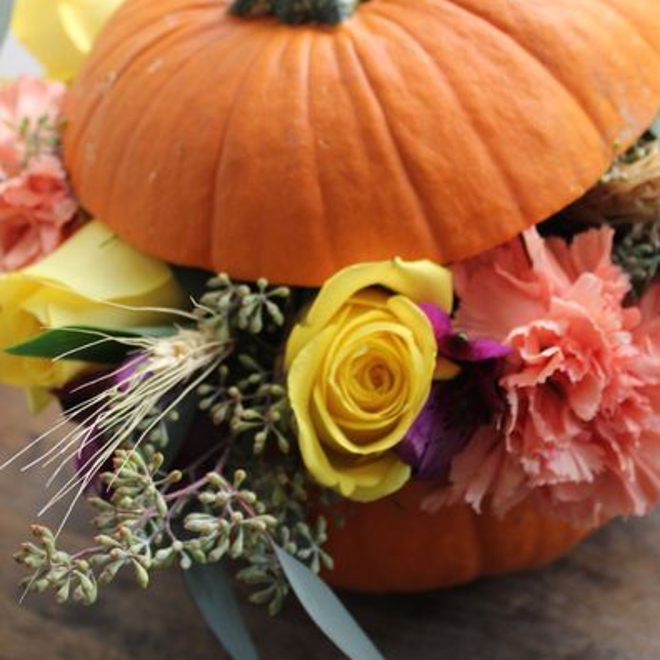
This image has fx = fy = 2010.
Query: Along its longest axis, how long is the yellow rose at pixel (x=364, y=372)? Round it.
Result: 6cm.
Query: Depth to the pink carnation at pixel (x=577, y=382), please. Round it.
Result: 51cm.
Query: Tell me how far into the scene the yellow rose at pixel (x=364, y=372) sits, measured from the camera. Round it.
Result: 51cm.
